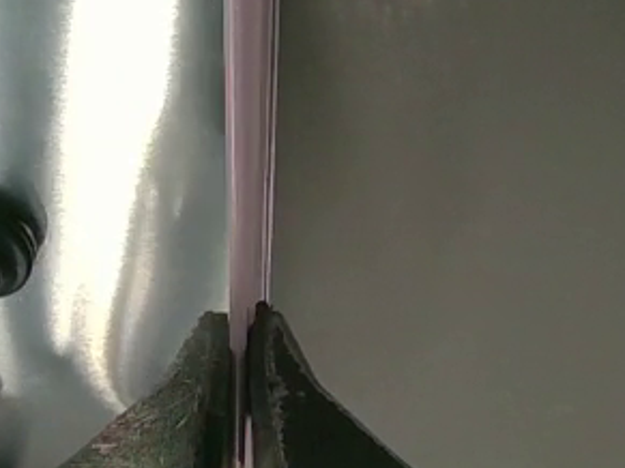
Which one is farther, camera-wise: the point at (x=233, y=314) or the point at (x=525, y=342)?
point at (x=525, y=342)
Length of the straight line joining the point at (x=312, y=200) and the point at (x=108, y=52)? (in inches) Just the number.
2.3
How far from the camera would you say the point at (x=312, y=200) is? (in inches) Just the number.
7.5
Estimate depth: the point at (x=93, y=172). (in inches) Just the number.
6.7
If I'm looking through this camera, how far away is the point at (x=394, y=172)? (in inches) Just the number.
7.4
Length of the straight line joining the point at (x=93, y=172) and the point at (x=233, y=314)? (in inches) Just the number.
2.1
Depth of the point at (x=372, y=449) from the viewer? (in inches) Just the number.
3.4
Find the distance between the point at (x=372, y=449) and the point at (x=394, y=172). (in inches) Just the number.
4.2
